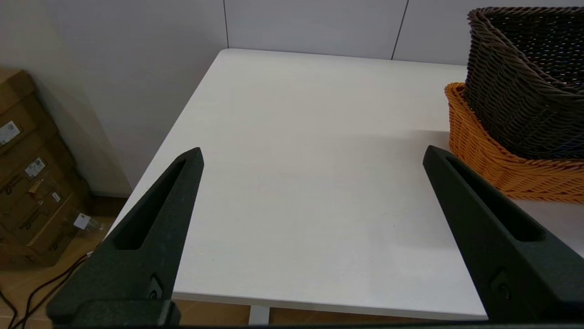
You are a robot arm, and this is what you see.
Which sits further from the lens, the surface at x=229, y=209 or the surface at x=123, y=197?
The surface at x=123, y=197
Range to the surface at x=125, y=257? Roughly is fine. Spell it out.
Sixty-nine millimetres
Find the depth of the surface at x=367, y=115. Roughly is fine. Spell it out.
Five hundred thirty-three millimetres
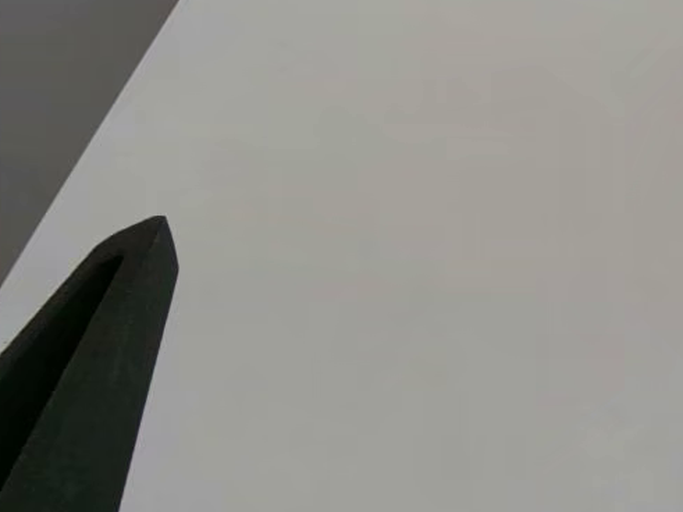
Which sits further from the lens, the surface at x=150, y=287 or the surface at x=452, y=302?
The surface at x=452, y=302
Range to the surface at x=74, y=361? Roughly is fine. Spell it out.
Ninety-three millimetres
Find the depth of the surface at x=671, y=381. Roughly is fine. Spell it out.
Three hundred sixty-four millimetres
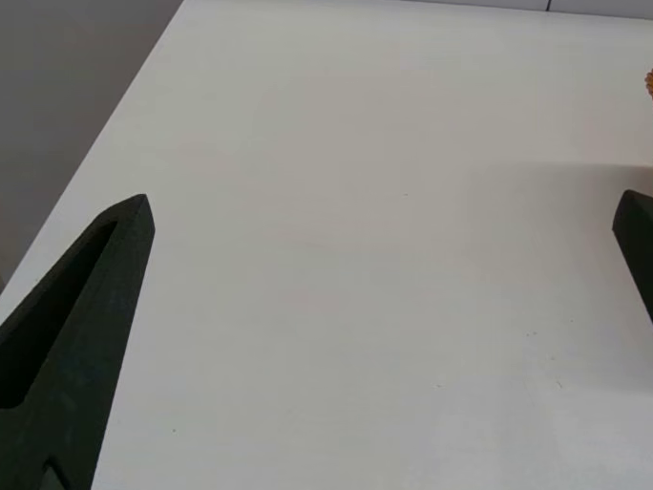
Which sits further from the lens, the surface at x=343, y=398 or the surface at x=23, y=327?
The surface at x=343, y=398
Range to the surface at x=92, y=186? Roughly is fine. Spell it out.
Four hundred forty-one millimetres
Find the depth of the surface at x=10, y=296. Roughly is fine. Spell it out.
Three hundred forty-four millimetres
